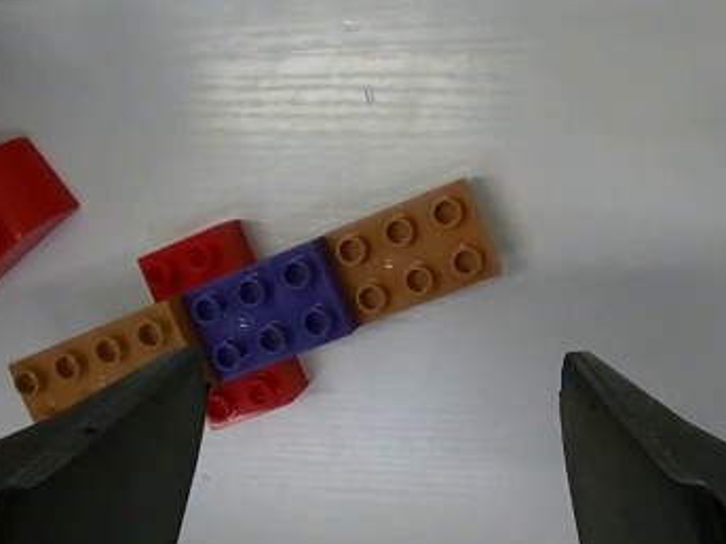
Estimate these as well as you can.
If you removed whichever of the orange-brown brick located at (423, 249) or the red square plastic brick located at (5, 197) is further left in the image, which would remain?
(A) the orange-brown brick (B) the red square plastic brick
(A)

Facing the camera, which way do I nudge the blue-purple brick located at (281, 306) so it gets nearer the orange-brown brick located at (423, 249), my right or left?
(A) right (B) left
(B)

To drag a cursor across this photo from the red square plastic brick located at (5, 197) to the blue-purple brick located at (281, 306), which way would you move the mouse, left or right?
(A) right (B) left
(A)

